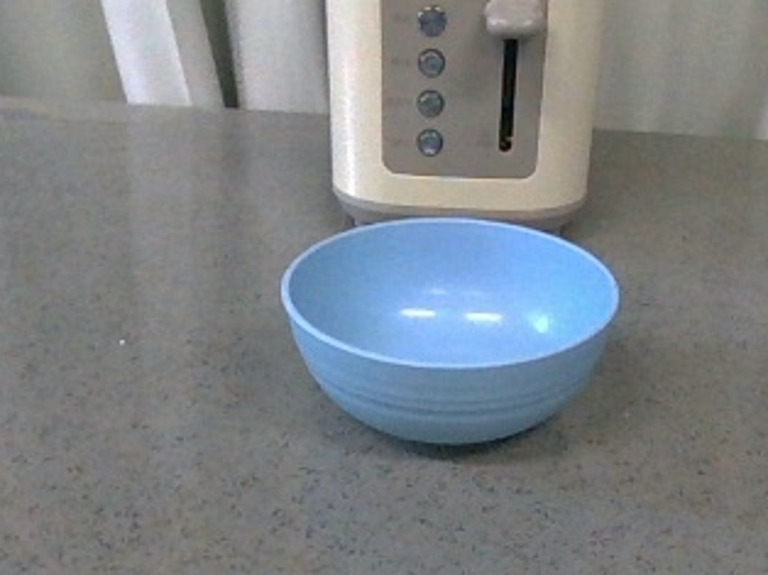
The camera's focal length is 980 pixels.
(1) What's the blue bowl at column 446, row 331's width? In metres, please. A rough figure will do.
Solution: around 0.11 metres
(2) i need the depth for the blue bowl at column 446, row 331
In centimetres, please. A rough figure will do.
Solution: around 46 centimetres
